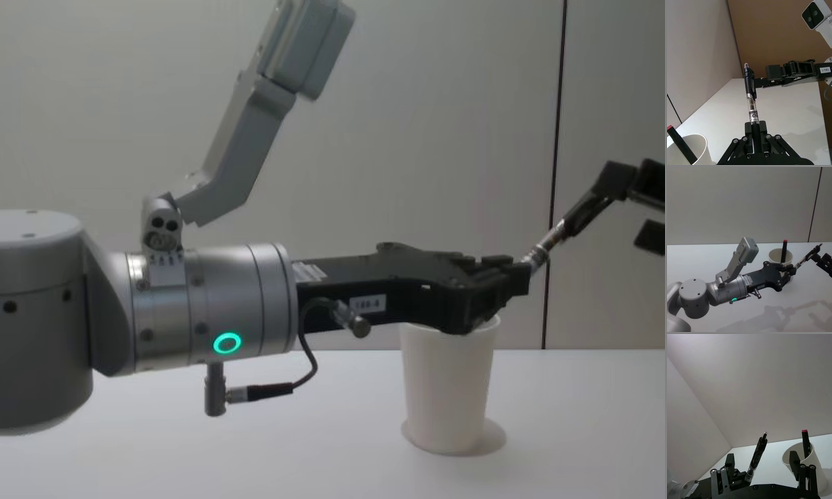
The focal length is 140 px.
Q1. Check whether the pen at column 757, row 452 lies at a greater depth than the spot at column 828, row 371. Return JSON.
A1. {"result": false}

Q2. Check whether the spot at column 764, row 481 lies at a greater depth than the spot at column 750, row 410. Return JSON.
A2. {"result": false}

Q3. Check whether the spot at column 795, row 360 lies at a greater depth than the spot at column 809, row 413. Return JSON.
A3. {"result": false}

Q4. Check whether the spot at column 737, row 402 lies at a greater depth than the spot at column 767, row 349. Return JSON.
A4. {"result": true}

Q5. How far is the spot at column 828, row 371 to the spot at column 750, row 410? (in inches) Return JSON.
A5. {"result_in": 16.4}

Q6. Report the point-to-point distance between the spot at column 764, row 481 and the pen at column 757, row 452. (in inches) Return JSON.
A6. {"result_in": 15.0}

